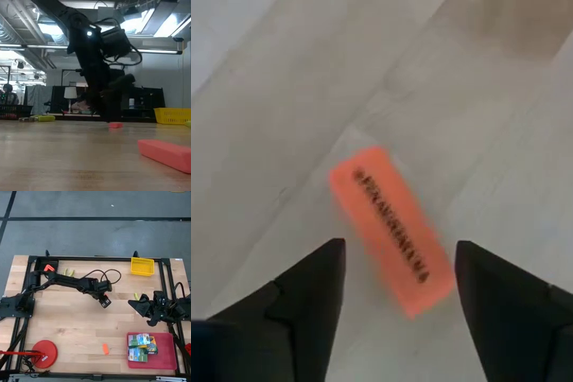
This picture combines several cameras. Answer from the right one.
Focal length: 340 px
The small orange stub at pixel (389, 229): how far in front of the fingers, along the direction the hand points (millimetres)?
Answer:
7 millimetres.
